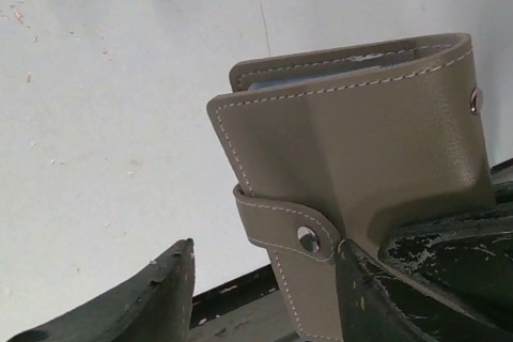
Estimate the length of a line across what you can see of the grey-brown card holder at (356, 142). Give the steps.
True size ~ 7.6 cm
Opposite edges: (238, 208), (489, 172)
Size in the image = sqrt((489 - 238)**2 + (208 - 172)**2) = 254 px
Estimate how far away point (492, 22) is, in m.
0.357
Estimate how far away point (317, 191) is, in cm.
13.9
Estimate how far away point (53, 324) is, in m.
0.084
